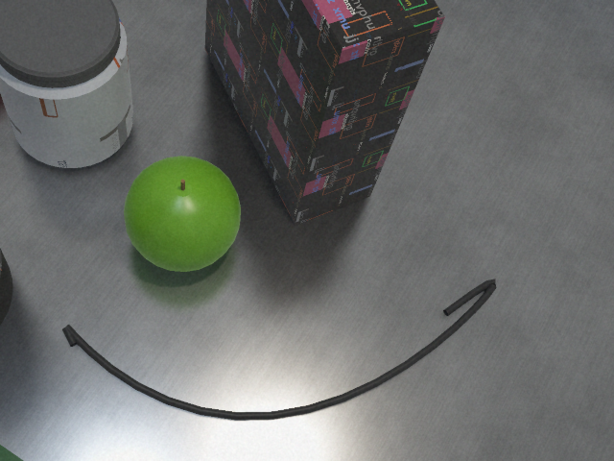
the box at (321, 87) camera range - 18.8 in
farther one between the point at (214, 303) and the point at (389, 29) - the point at (214, 303)
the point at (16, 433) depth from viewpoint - 21.0 in
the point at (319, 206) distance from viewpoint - 23.8 in
